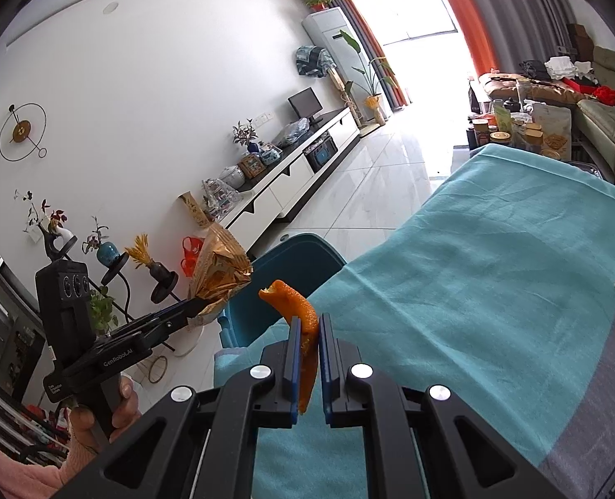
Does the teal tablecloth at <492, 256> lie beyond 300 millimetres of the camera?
No
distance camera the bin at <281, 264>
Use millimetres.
The bin at <281, 264> sits about 409 millimetres away.
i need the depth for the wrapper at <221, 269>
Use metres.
Roughly 0.209 metres.
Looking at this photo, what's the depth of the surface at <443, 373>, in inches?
Roughly 4.7 inches.
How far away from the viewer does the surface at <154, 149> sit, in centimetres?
Roughly 136.0 centimetres from the viewpoint.
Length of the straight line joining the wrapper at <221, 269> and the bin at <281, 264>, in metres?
Straight line: 0.203 metres.
